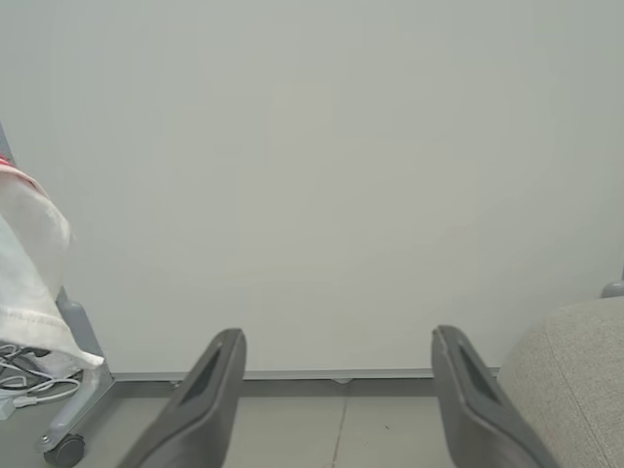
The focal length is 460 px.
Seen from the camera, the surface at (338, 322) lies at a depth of 79.4 cm.
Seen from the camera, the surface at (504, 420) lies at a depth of 7.6 cm.
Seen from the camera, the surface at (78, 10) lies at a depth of 64.3 cm.
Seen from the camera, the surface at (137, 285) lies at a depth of 81.4 cm.
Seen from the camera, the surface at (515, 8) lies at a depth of 58.1 cm.
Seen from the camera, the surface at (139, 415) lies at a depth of 88.9 cm.
